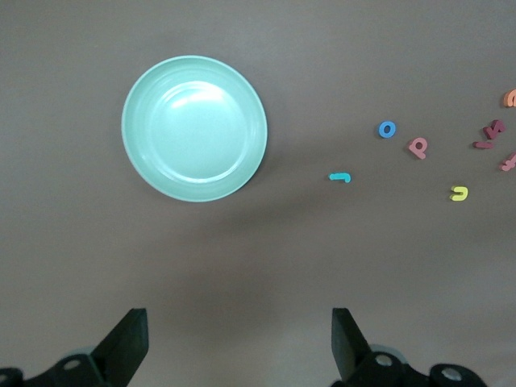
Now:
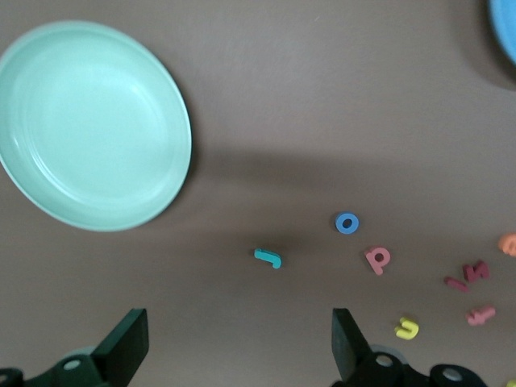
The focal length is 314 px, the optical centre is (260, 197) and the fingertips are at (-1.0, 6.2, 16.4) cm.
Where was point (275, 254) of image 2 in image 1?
[344, 172]
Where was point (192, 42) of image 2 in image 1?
[237, 43]
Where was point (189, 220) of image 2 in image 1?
[275, 170]
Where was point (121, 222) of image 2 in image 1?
[230, 189]
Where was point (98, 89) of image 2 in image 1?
[188, 101]
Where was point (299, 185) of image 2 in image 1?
[344, 115]
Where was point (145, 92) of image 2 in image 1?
[220, 90]
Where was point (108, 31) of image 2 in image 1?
[187, 56]
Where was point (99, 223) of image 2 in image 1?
[216, 195]
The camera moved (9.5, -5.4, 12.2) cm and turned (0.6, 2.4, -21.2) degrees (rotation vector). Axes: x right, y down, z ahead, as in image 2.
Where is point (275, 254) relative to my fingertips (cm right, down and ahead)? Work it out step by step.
In image 1: (344, 172)
Lens distortion: small
With the camera's turn undone = (344, 172) rotated by (-0.6, -2.4, 21.2) degrees = (333, 205)
Shift in x = 333 − 275 = 58 px
Pixels from centre = 333 − 260 = 73 px
Depth = (focal length × move right − pixels from centre × move ahead) ÷ shift = (314 × 9.5 − 73 × 12.2) ÷ 58 = (2983 − 890.6) ÷ 58 = 2092.4 ÷ 58 = 36.1 cm
Right of the camera = (x − centre x) × depth ÷ focal length = (275 − 260) × 36.1 ÷ 314 = 1.7 cm
Down from the camera = (y − centre y) × depth ÷ focal length = (254 − 197) × 36.1 ÷ 314 = 6.6 cm
From the fingertips = (right, down, depth) − fingertips = (1.7, 6.6, 36.1) − (-1.0, 6.2, 16.4) = (2.7, 0.4, 19.7) cm
Between the fingers? no
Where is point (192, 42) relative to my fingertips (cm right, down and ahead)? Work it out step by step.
In image 1: (237, 43)
Lens distortion: small
With the camera's turn undone = (237, 43) rotated by (-0.6, -2.4, 21.2) degrees = (281, 47)
Shift in x = 281 − 192 = 89 px
Pixels from centre = 281 − 260 = 21 px
Depth = (focal length × move right − pixels from centre × move ahead) ÷ shift = (314 × 9.5 − 21 × 12.2) ÷ 89 = (2983 − 256.2) ÷ 89 = 2726.8 ÷ 89 = 30.6 cm
Right of the camera = (x − centre x) × depth ÷ focal length = (192 − 260) × 30.6 ÷ 314 = -6.6 cm
Down from the camera = (y − centre y) × depth ÷ focal length = (42 − 197) × 30.6 ÷ 314 = -15.1 cm
From the fingertips = (right, down, depth) − fingertips = (-6.6, -15.1, 30.6) − (-1.0, 6.2, 16.4) = (-5.6, -21.3, 14.2) cm
Between the fingers? no
